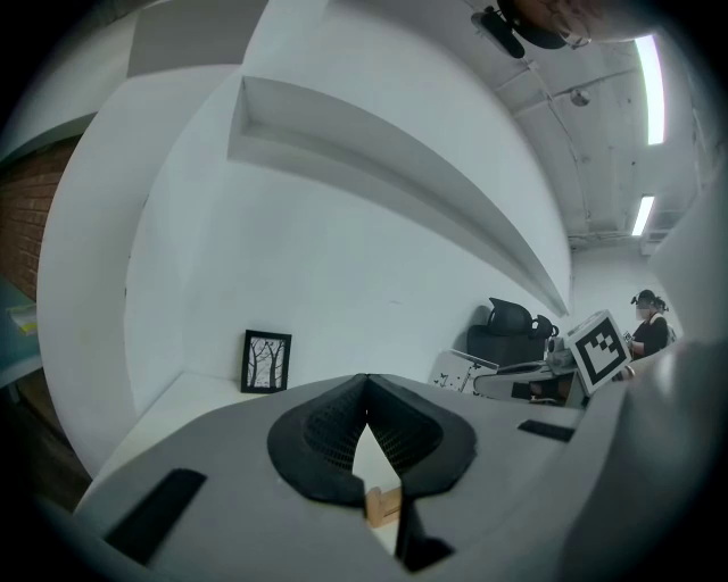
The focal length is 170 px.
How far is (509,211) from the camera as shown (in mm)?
596

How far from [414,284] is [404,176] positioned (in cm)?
38.8

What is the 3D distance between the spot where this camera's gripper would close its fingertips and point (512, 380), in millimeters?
182

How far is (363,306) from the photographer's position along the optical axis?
0.50 metres

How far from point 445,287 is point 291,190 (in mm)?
620

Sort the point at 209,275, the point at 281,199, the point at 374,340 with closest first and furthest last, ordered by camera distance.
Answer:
the point at 209,275, the point at 281,199, the point at 374,340

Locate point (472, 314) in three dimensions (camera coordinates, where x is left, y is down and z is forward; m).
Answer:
(-0.508, 0.114, 0.735)

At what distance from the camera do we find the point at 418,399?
0.07 metres

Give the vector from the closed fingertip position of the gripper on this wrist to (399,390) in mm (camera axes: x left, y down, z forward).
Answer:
(-11, 1, -26)

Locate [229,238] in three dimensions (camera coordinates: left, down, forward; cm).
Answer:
(32.9, -12.7, 34.3)

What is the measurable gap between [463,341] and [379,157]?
32.14 inches

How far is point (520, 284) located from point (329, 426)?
151.1cm

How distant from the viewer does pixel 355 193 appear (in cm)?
47.3

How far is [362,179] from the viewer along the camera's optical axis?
47.9 centimetres

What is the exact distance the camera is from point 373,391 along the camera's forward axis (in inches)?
3.80

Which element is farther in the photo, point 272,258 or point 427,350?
point 427,350

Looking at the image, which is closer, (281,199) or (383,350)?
(281,199)

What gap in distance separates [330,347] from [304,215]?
0.36 meters

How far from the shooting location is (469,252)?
708 millimetres

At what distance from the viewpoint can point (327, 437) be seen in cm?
6.2

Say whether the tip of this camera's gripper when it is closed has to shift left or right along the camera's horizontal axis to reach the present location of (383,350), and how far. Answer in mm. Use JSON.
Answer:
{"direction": "right", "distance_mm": 52}

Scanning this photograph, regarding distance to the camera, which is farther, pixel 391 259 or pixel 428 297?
pixel 428 297

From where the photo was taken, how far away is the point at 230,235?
344 millimetres

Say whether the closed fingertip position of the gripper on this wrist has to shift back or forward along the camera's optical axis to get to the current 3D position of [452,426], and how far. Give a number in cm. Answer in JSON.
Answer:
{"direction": "back", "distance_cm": 6.5}

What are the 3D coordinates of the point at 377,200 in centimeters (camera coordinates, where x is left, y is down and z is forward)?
(-3.7, -28.3, 50.4)

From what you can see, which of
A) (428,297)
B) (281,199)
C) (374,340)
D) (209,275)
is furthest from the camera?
(428,297)

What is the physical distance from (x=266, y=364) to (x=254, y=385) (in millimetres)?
62
